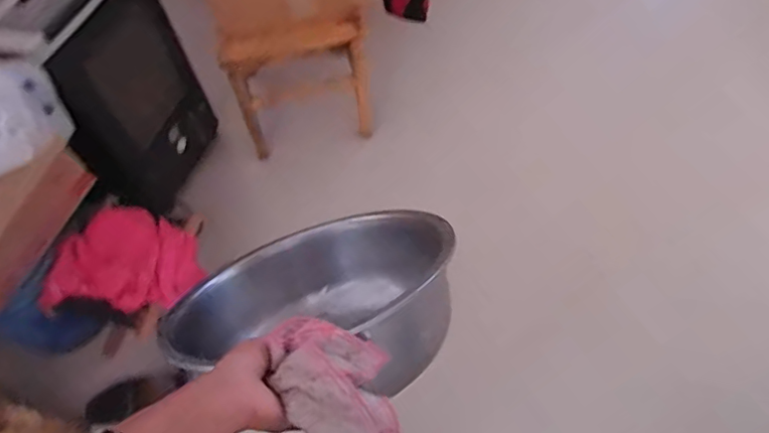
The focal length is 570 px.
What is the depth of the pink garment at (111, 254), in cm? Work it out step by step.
Opposite edges: (49, 270), (205, 276)
Physical size ≈ 34.1 cm
Size in the image = √((205 − 49)² + (276 − 270)²) = 156 px
Distance from the camera = focal length × physical size ÷ size in the image = 570 × 34.1 ÷ 156 = 124.6 cm
